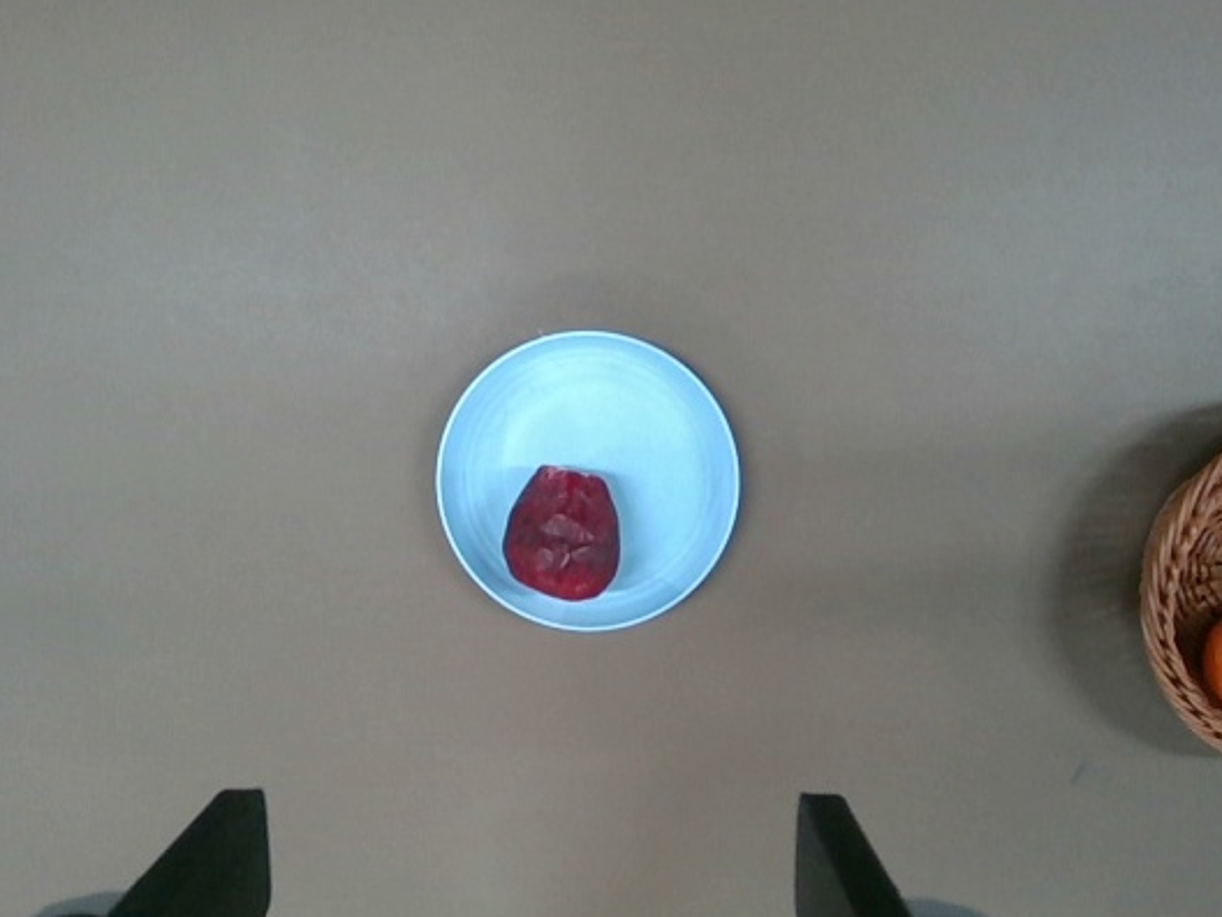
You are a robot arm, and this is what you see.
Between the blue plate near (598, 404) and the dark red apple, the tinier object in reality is the dark red apple.
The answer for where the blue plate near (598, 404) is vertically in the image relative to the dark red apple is up.
